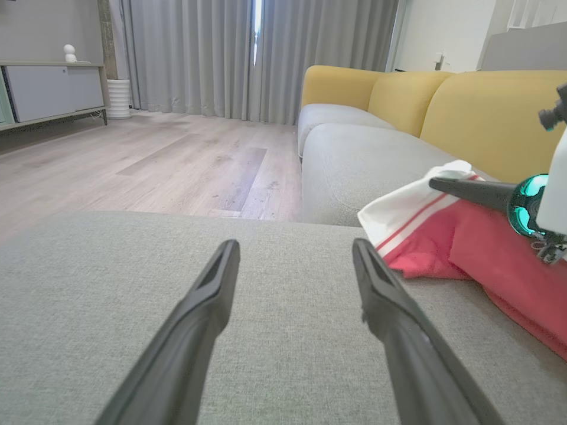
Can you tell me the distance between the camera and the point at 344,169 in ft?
2.493

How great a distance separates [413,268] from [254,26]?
139.40 inches

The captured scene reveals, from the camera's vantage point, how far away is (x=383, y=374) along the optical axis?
0.618 feet

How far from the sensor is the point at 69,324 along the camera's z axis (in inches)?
8.59

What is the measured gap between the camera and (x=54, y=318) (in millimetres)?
223

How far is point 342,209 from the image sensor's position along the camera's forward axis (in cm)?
59.7

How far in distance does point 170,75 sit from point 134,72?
0.404 m

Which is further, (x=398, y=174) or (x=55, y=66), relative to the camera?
(x=55, y=66)

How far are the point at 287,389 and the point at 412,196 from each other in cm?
22.9

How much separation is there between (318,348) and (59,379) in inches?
6.73

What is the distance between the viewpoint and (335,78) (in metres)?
2.546

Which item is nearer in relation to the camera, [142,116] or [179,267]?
[179,267]

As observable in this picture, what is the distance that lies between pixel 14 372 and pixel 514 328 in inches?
14.93

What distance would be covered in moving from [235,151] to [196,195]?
854 millimetres

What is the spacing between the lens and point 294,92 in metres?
3.383

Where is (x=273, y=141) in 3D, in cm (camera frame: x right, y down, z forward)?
(-8.5, -62.1, 256.7)

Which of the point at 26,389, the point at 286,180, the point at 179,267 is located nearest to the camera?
the point at 26,389

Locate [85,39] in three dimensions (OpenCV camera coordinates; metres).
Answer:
(-1.773, -1.555, 2.643)

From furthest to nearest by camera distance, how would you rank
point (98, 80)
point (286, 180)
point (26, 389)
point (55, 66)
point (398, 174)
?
1. point (98, 80)
2. point (55, 66)
3. point (286, 180)
4. point (398, 174)
5. point (26, 389)

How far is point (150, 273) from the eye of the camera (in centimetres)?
27.7

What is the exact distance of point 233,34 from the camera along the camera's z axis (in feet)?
10.442

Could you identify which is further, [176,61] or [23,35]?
[176,61]

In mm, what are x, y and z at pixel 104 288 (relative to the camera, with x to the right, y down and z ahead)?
(-158, 68, 257)
